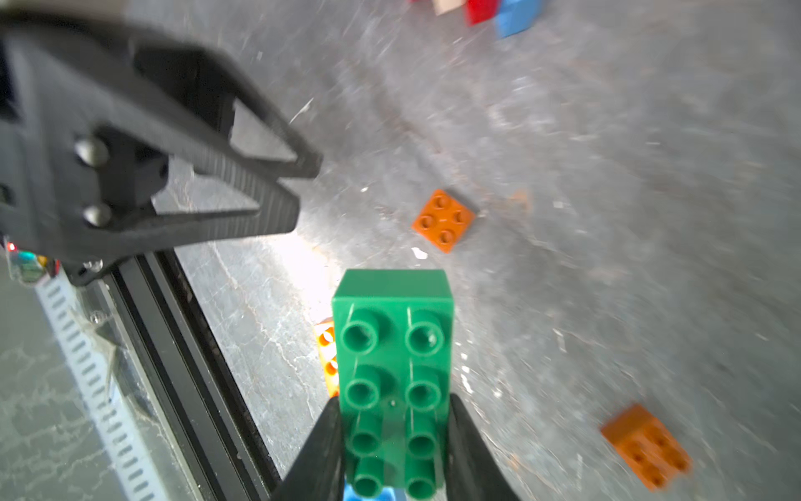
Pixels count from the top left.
How wide should I open the fingers to get around the small orange brick located at column 443, row 220?
Approx. 3.2 cm
which one is more distant the green brick located at column 393, row 307 or the small orange brick located at column 443, row 220
The small orange brick
